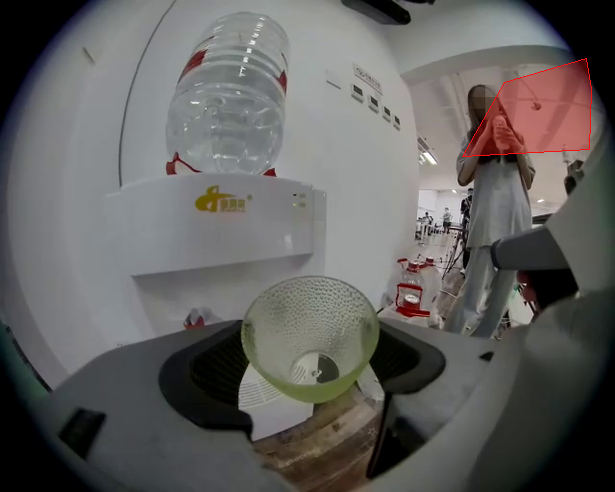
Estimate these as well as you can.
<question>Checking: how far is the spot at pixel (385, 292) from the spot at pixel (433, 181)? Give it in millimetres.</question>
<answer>6099 millimetres</answer>
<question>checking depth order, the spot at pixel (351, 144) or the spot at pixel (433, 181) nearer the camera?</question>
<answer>the spot at pixel (351, 144)</answer>
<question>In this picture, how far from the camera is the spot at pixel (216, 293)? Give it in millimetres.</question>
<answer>193 millimetres</answer>
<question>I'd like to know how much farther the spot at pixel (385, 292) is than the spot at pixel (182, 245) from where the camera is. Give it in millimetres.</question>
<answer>870 millimetres</answer>
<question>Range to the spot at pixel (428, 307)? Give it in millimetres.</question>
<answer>852 millimetres</answer>
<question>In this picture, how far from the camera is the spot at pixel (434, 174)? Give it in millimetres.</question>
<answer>4130 millimetres</answer>
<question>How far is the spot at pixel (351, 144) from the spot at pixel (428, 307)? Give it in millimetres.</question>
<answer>1193 millimetres</answer>
